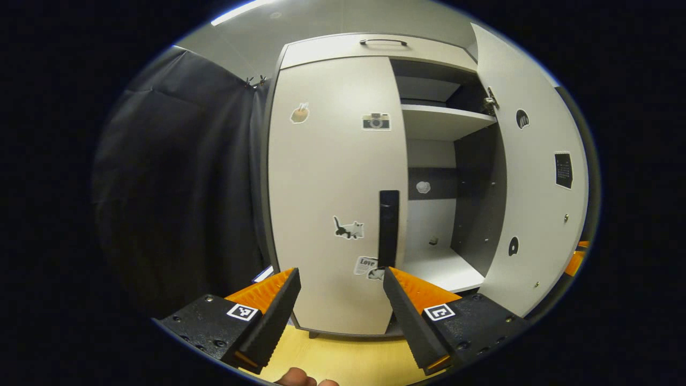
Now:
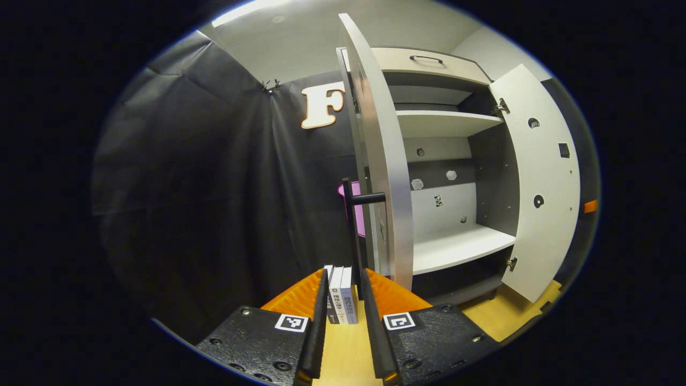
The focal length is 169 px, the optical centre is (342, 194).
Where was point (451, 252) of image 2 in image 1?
hidden
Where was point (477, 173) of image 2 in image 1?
[459, 187]
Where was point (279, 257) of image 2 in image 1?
[241, 249]
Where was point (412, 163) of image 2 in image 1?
hidden
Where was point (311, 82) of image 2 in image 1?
hidden
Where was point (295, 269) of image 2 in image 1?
[258, 263]
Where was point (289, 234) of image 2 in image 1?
[255, 229]
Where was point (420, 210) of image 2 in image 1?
hidden
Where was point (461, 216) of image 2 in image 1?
[432, 237]
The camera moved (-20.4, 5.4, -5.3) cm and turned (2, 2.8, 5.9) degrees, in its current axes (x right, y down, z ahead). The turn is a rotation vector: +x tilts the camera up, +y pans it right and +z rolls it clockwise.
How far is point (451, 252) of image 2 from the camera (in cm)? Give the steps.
Same point in image 1: hidden, so can't triangulate
Estimated depth ≈ 42.1 cm
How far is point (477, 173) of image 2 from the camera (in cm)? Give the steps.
Same point in image 1: (459, 187)
Lens distortion: too large to triangulate
Estimated depth ≈ 55.4 cm
